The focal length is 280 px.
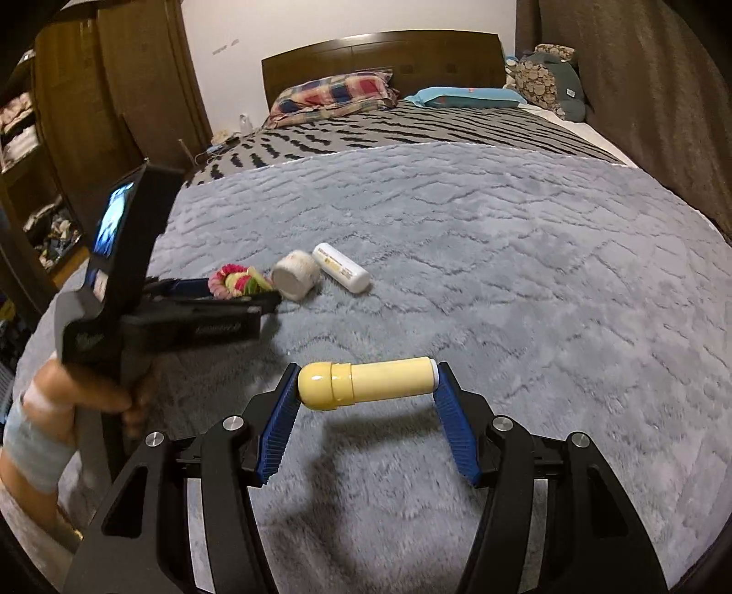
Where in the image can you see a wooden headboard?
(384, 55)

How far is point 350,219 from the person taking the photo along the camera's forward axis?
302 millimetres

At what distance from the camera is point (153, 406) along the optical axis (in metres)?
0.162

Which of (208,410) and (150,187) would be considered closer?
(150,187)

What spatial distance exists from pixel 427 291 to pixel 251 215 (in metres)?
0.297

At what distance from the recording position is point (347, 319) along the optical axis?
0.641 feet

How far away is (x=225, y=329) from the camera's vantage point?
0.484 feet

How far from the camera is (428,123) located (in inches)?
29.19

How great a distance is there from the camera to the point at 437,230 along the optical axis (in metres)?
0.259

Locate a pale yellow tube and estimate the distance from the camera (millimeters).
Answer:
[366,382], 107 millimeters

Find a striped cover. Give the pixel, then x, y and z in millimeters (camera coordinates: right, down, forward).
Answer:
[412,133], at (125, -440, 641)

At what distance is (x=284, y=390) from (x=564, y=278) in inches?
8.51

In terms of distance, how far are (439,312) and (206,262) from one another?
27.3 cm

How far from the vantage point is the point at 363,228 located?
282 mm

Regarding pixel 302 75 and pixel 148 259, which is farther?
pixel 302 75

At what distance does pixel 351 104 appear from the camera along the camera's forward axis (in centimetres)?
108.6

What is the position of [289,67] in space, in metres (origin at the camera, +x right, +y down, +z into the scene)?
(-0.457, -1.415, 1.226)

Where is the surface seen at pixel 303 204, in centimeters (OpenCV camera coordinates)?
(-8.4, -13.0, 36.1)

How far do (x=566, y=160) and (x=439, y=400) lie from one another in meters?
0.585

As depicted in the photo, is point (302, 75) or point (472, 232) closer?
point (472, 232)
